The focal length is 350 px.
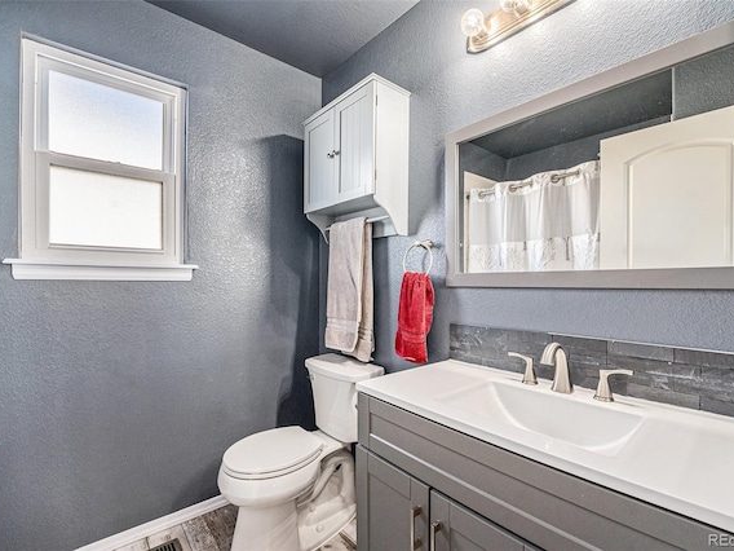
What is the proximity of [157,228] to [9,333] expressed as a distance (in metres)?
0.68

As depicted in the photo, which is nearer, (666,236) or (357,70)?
(666,236)

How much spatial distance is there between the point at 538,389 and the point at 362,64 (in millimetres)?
1875

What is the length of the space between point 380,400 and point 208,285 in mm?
1195

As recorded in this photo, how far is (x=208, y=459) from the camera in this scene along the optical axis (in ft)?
6.11

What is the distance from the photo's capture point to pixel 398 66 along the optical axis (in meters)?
1.74

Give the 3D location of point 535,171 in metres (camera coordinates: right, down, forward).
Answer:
(0.61, -0.37, 1.23)

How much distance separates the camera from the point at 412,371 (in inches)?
53.6

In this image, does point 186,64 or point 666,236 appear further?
point 186,64

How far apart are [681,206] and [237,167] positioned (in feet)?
6.34

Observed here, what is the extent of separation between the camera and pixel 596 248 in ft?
3.48

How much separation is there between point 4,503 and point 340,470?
52.7 inches

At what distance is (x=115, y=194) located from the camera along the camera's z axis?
66.0 inches

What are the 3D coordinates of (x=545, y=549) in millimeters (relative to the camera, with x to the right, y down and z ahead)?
(375, 570, 709)

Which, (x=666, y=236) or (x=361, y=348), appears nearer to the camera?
(x=666, y=236)

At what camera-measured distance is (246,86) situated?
198cm

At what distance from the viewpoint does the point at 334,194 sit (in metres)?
1.80

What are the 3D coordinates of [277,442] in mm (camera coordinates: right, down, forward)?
(-409, 769, 1606)

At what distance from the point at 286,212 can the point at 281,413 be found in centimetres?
121

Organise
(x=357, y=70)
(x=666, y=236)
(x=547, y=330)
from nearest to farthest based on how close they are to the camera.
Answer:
(x=666, y=236) → (x=547, y=330) → (x=357, y=70)

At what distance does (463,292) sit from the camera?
1.45 metres

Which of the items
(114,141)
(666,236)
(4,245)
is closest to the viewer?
(666,236)

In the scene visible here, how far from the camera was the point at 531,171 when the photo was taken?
124cm
